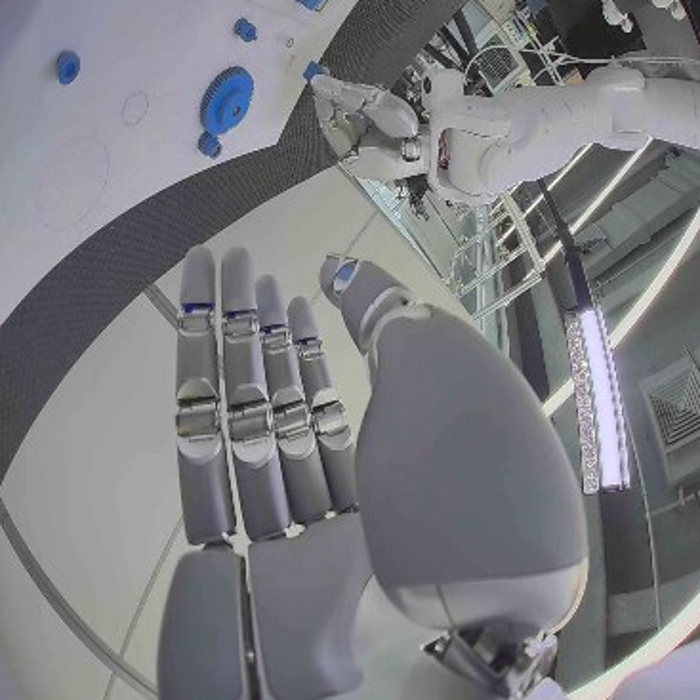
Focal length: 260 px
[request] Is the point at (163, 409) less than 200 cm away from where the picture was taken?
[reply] Yes.
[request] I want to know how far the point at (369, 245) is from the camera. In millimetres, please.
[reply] 1417
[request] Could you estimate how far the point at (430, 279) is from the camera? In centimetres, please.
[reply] 138.3
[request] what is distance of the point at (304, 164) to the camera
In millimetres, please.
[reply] 566
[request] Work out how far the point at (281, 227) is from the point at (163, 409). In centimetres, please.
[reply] 91.5
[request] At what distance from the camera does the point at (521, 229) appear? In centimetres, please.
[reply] 126.3
